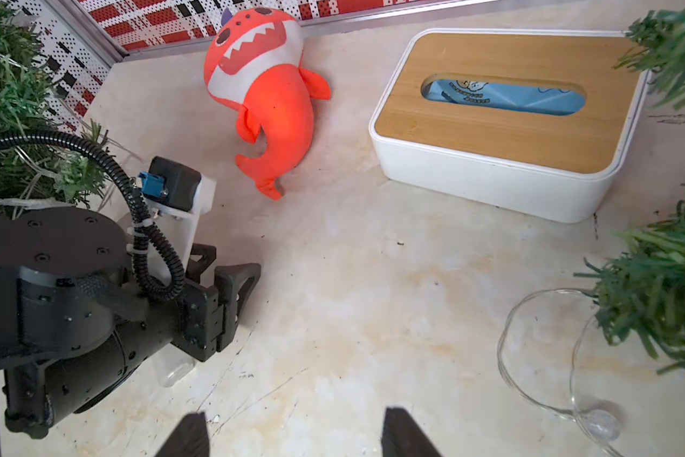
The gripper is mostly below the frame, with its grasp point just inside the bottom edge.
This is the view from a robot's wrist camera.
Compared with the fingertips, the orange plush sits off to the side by 4.1 centimetres to the left.
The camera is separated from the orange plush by 39.5 centimetres.
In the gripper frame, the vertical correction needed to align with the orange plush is 5.5 centimetres up.
